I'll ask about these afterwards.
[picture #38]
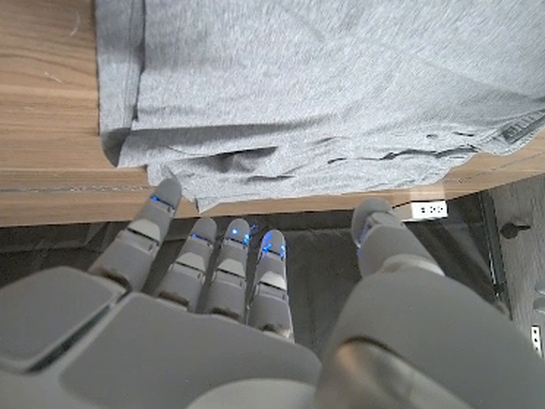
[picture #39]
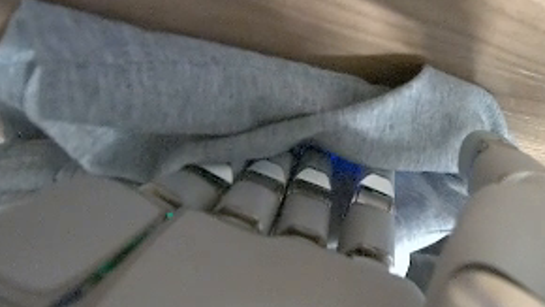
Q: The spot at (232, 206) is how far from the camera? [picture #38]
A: The depth at the spot at (232, 206) is 729 mm.
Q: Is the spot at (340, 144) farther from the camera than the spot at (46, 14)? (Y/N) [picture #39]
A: Y.
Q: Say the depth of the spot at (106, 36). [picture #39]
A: The photo places the spot at (106, 36) at a depth of 103 mm.
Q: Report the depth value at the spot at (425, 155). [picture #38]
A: The spot at (425, 155) appears at a camera distance of 485 mm.
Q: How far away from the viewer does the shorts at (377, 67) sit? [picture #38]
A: The shorts at (377, 67) are at a depth of 260 mm.
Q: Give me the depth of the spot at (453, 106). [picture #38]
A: Measured from the camera, the spot at (453, 106) is 342 mm away.
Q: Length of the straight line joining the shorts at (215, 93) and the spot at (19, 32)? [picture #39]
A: The distance separating the shorts at (215, 93) and the spot at (19, 32) is roughly 43 mm.
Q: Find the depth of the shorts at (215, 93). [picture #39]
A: The shorts at (215, 93) are at a depth of 110 mm.
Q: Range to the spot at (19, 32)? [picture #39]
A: Seen from the camera, the spot at (19, 32) lies at a depth of 101 mm.
